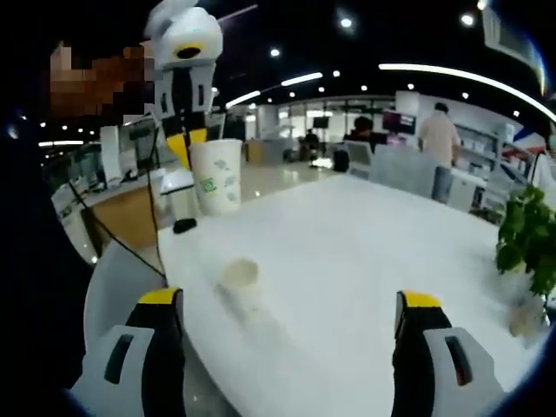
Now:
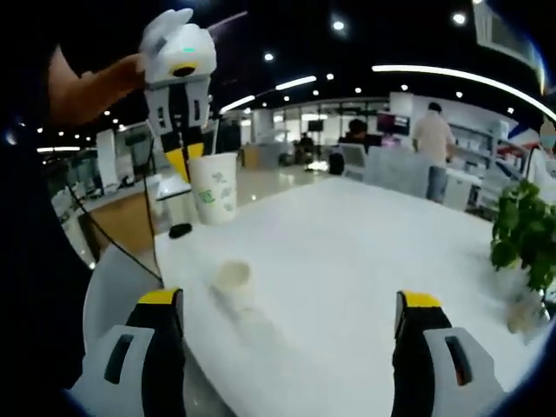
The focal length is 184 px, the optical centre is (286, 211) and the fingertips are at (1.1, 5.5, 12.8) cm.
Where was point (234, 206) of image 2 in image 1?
[237, 198]
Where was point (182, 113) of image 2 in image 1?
[186, 98]
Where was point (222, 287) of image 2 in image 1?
[229, 286]
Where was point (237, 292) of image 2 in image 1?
[245, 291]
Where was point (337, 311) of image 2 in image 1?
[343, 311]
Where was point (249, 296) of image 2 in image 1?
[256, 295]
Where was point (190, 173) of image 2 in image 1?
[192, 160]
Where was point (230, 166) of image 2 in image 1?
[234, 153]
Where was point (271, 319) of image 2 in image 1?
[276, 317]
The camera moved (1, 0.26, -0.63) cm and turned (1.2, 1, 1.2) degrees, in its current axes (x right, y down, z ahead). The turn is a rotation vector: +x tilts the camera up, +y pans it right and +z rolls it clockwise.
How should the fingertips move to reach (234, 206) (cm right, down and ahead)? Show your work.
In image 1: (237, 198)
Lens distortion: small
Corrected for the turn = (237, 198) rotated by (-1.2, -1, -1.2) degrees = (233, 203)
Parallax in y = 203 - 206 = -3 px, too small to triangulate
Depth ≈ 22.8 cm
Right of the camera ≈ -6.7 cm
Down from the camera ≈ -0.6 cm
Offset = (right, down, depth) - fingertips = (-6.7, -0.6, 22.8) - (1.1, 5.5, 12.8) = (-7.8, -6.1, 10.0) cm
Between the fingers? no
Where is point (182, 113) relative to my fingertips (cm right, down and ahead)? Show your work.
In image 1: (186, 98)
Lens distortion: too large to triangulate
Depth ≈ 16.7 cm
Right of the camera ≈ -12.1 cm
Down from the camera ≈ -11.4 cm
Offset = (right, down, depth) - fingertips = (-12.1, -11.4, 16.7) - (1.1, 5.5, 12.8) = (-13.2, -16.9, 3.9) cm
Between the fingers? no
